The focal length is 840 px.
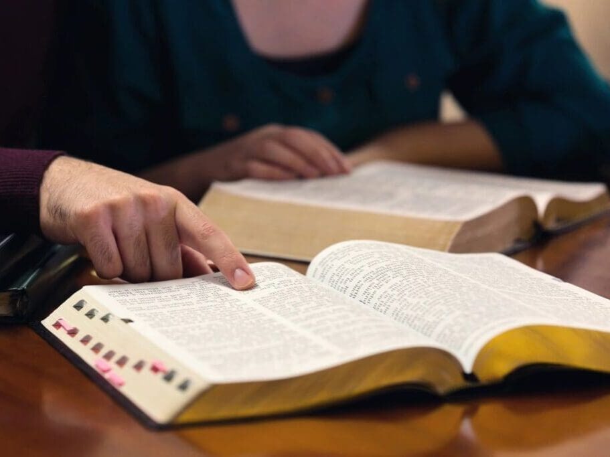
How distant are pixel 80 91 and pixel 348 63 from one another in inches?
16.5

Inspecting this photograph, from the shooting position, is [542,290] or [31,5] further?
[31,5]

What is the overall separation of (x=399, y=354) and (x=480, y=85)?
3.50 ft

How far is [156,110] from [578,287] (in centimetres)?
80

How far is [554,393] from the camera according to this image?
0.55 meters

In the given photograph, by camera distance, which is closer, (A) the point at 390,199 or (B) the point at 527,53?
(A) the point at 390,199

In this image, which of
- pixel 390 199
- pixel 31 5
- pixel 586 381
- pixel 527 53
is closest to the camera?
pixel 586 381

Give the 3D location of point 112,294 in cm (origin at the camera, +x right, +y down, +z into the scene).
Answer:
(-14, 5, 62)

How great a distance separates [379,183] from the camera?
1049 millimetres

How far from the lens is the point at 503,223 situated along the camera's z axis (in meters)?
0.89

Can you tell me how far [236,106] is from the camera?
132cm

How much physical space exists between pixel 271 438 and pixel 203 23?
92 cm

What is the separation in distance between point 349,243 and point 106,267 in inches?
8.2

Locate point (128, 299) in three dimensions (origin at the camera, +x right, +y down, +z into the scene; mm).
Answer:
(-130, 52, 616)

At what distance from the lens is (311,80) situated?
1.31 meters

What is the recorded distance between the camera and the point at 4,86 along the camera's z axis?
120 cm

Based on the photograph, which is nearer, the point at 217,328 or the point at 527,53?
the point at 217,328

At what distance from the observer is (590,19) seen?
2180 mm

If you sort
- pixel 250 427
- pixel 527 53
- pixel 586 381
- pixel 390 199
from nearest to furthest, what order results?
pixel 250 427, pixel 586 381, pixel 390 199, pixel 527 53

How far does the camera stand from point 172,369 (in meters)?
0.50

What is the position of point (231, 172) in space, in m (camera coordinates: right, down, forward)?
(-0.10, -0.07, 1.13)

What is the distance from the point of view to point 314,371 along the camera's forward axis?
0.50 meters

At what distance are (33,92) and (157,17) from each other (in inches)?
8.5
